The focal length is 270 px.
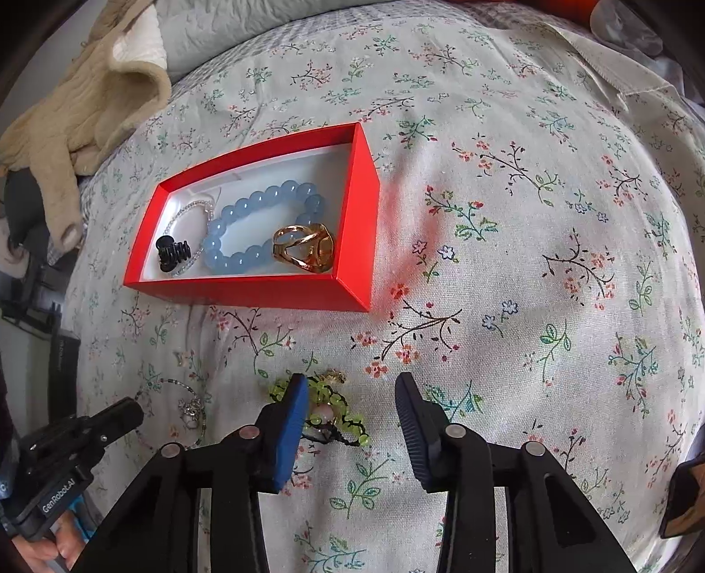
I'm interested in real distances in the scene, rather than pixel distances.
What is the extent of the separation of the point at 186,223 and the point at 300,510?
214mm

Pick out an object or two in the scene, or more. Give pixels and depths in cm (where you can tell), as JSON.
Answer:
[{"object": "small silver charm", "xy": [191, 407], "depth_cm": 17.1}, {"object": "beige garment", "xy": [81, 109]}, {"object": "gold ring", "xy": [305, 247]}]

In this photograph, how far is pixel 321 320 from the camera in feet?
0.506

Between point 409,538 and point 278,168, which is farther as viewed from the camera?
point 278,168

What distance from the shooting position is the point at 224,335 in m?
0.169

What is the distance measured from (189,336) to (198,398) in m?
0.051

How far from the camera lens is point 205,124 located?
31.1cm

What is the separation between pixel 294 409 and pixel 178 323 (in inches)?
6.74

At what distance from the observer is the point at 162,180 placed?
0.311 m

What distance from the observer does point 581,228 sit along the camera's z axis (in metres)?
0.127

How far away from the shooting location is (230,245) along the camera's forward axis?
149 mm

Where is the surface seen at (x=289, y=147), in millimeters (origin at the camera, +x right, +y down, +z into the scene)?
(-38, -85, 149)

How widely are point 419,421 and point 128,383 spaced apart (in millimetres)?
284

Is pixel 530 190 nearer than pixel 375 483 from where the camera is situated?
No

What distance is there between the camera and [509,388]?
11.5 centimetres

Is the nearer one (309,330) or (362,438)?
(362,438)

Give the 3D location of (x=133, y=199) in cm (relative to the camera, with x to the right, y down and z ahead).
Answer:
(-35.1, -15.0, 32.1)

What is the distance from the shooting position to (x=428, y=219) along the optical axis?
16.0cm
